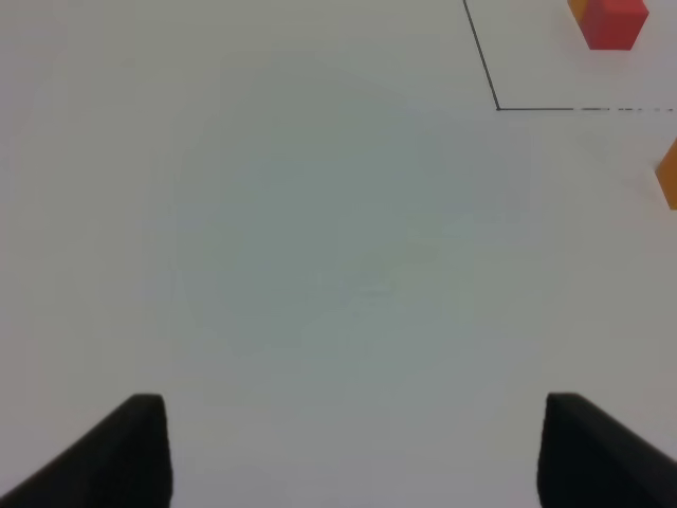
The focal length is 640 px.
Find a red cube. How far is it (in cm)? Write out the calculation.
Pixel: (611, 23)
Edges: (581, 25), (642, 25)
Size in pixels = 642 - 581 = 61 px
True size ≈ 5.5 cm
Distance from the camera = focal length × true size / size in pixels = 640 × 5.5 / 61 = 57.7 cm
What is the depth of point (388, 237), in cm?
44.4
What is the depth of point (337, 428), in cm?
35.5
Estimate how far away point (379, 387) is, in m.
0.372
